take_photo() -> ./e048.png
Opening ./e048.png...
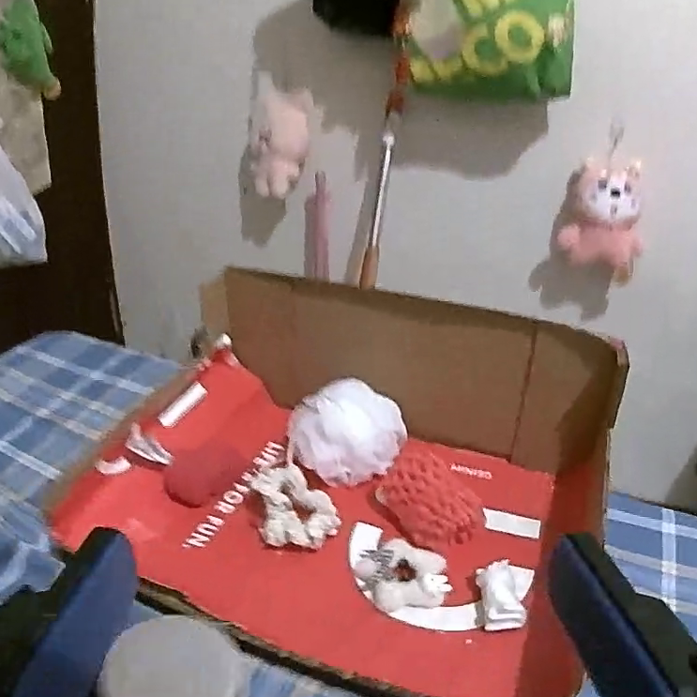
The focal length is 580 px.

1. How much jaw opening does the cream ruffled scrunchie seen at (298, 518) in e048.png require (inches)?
approximately 2.1 in
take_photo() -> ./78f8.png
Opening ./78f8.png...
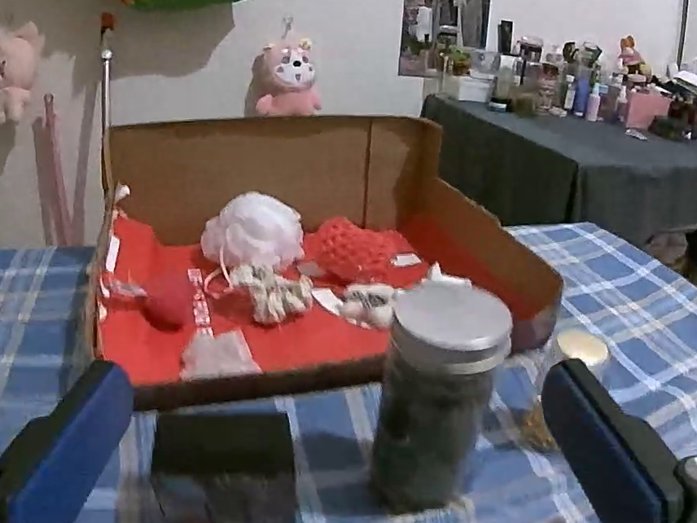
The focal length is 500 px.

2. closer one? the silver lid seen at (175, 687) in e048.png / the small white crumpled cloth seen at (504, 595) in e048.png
the silver lid
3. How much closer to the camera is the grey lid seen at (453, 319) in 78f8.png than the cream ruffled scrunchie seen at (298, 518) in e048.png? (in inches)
8.2 in
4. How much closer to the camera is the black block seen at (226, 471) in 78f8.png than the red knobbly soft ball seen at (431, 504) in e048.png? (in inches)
7.7 in
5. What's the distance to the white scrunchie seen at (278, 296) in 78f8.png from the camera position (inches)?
approximately 16.0 in
